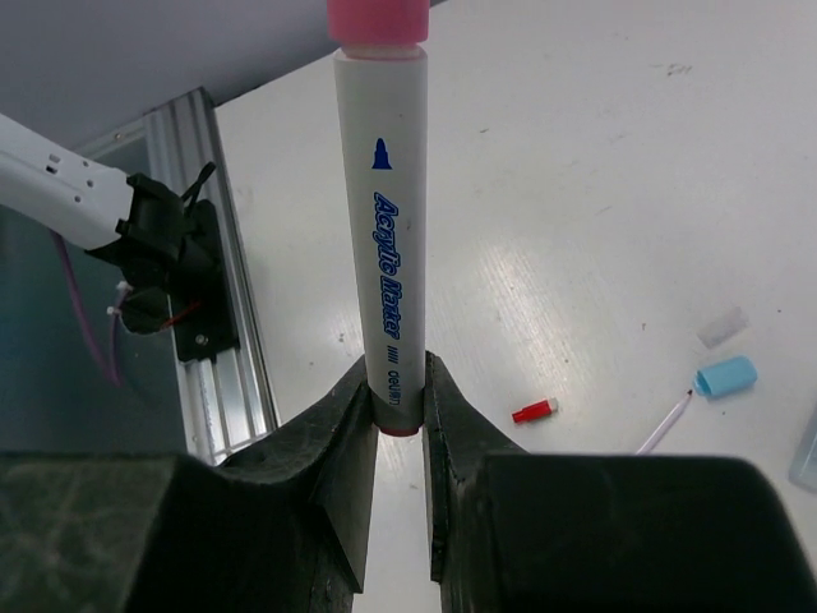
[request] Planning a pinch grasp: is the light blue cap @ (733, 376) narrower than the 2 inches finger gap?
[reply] Yes.
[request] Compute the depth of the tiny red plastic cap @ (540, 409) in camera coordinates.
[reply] ~17.3 inches.
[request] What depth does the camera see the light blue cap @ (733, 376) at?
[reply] ~16.1 inches.
